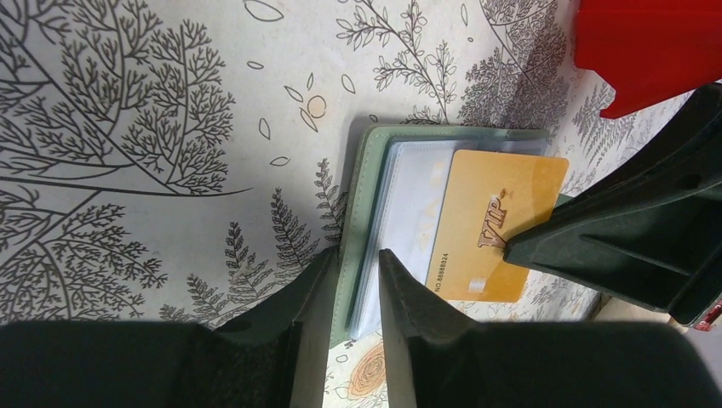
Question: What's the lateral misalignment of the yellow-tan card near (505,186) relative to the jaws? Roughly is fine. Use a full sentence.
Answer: Seen from the wrist camera, the yellow-tan card near (505,186) is offset from the fingertips by 7cm right.

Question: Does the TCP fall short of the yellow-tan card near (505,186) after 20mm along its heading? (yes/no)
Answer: yes

